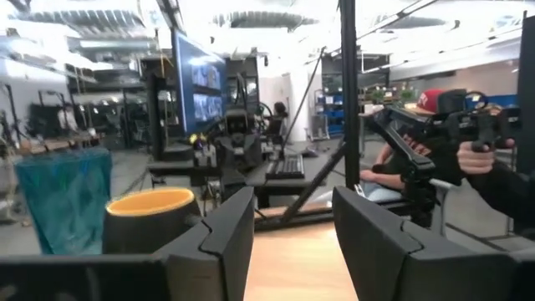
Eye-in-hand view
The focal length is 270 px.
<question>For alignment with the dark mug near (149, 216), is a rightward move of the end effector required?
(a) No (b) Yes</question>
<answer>a</answer>
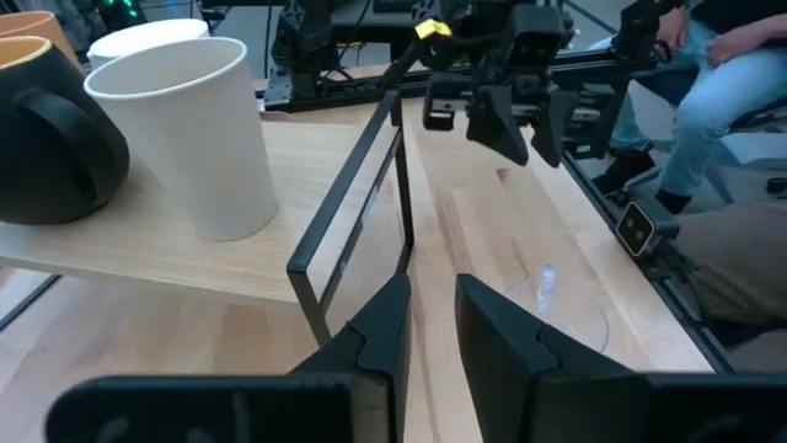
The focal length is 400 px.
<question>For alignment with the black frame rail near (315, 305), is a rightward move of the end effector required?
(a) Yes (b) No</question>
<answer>b</answer>
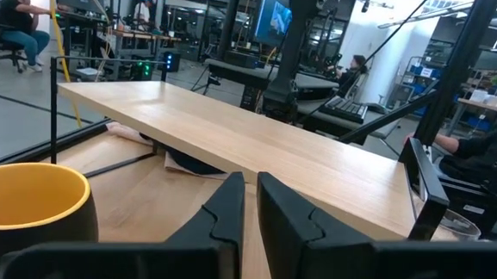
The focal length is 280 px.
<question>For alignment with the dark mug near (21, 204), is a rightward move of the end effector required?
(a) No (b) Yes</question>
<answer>a</answer>
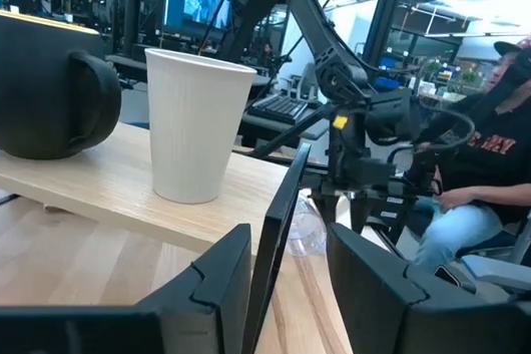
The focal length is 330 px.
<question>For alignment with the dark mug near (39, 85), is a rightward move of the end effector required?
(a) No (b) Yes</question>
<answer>a</answer>
